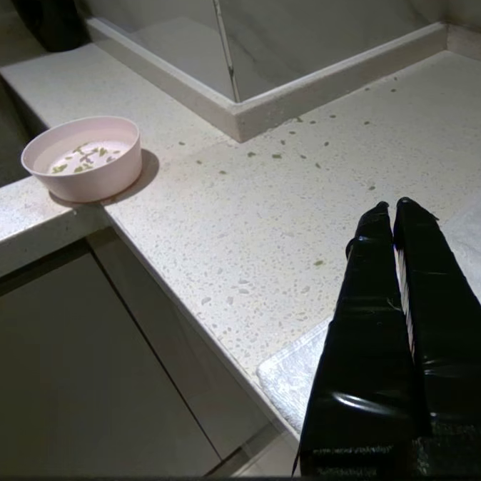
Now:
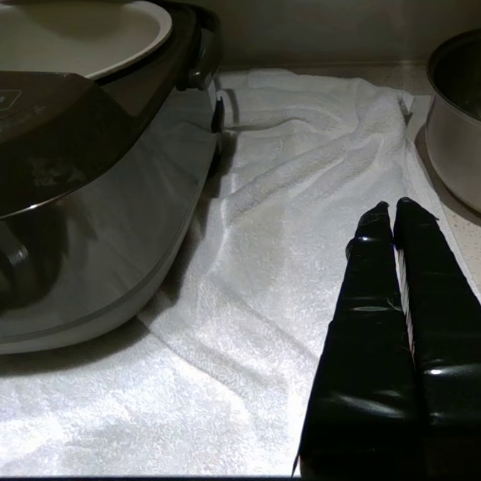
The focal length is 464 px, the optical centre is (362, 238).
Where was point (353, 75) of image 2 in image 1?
out of view
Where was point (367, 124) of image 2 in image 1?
out of view
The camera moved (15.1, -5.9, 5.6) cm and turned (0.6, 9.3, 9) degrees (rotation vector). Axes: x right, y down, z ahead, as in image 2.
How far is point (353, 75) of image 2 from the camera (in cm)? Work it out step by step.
Match in image 1: out of view, so can't triangulate
Depth ≈ 61.5 cm
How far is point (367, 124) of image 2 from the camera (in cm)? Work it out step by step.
Match in image 1: out of view, so can't triangulate
Depth ≈ 52.3 cm
